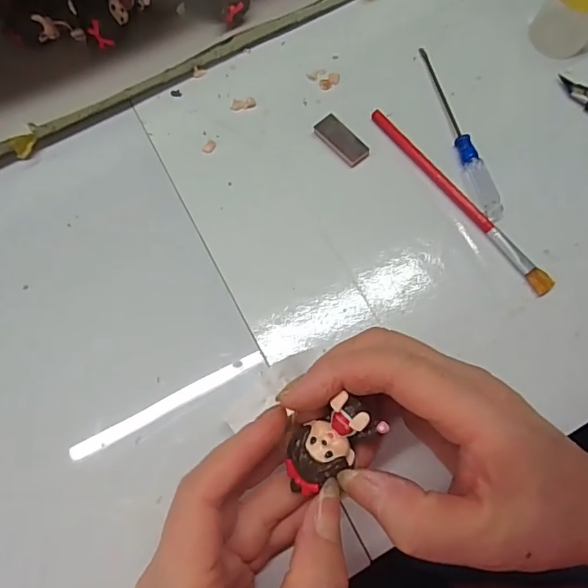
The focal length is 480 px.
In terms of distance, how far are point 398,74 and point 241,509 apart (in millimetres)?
271

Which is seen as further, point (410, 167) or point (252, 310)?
point (410, 167)

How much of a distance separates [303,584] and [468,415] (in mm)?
81

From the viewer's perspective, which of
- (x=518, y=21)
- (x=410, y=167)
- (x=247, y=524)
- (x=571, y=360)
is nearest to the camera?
(x=247, y=524)

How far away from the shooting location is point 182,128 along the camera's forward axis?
290 mm

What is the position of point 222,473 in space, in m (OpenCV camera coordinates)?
(-0.026, 0.064, 0.171)

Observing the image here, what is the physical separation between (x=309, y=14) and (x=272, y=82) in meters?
0.055

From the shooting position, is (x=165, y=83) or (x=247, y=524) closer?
(x=247, y=524)

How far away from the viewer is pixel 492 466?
0.172 metres

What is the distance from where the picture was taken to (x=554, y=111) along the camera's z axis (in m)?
0.302

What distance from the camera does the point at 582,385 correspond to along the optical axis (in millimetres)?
249

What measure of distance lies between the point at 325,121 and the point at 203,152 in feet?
0.249

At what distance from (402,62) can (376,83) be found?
0.025m

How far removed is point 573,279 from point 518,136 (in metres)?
0.094

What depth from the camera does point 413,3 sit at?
0.325 metres

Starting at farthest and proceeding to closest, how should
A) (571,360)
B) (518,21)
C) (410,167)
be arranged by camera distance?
(518,21) > (410,167) > (571,360)

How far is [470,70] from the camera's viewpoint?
0.313m

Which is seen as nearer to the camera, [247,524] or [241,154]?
[247,524]

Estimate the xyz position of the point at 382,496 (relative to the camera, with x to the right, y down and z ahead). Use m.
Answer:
(0.032, 0.073, 0.172)

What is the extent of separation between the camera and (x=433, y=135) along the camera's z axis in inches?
11.53

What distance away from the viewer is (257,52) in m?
0.310

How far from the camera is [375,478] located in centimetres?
17.6

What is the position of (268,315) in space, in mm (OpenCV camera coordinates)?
(-14, 11, 257)
